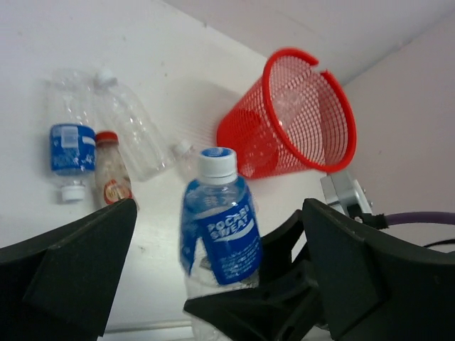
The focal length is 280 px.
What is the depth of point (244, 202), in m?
0.211
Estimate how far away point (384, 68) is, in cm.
81.3
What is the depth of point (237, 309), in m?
0.232
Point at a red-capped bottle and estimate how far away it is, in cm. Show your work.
Pixel: (110, 170)
Endpoints: (95, 170), (124, 164)
Apparent size = sqrt((124 - 95)^2 + (170 - 164)^2) = 30 px
Real size ≈ 4.8 cm
Depth = focal length * real size / apparent size = 280 * 4.8 / 30 = 44.8 cm
